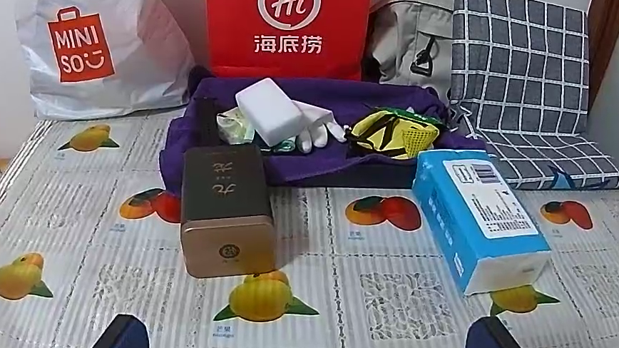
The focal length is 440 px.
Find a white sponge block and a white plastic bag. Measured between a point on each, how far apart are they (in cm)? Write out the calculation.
White sponge block: pixel (264, 103), depth: about 50.9 cm
White plastic bag: pixel (106, 48), depth: about 49.1 cm
Gap across the image: about 21.8 cm
Depth gap = 50.9 - 49.1 = 1.8 cm
Distance = sqrt(gap across the image^2 + depth gap^2) = sqrt(21.8^2 + 1.8^2) = 21.9 cm
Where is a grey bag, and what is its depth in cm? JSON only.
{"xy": [411, 26], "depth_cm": 61.0}
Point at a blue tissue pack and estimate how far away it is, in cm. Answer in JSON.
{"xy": [490, 245], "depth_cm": 36.5}
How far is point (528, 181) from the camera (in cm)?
50.6
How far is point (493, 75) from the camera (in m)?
0.574
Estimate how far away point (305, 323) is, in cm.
36.2
